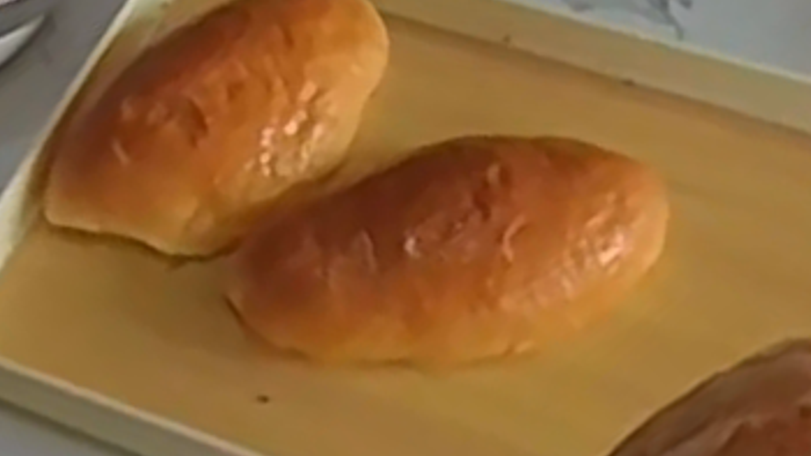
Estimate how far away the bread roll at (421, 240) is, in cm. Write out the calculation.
Edge pixels: (230, 307), (667, 200)
True span: about 15.9 cm
Span in pixels = sqrt((667 - 230)^2 + (307 - 200)^2) = 450 px
Focal length: about 1590 px
Distance from the camera = focal length * true span / span in pixels = 1590 * 15.9 / 450 = 56.2 cm
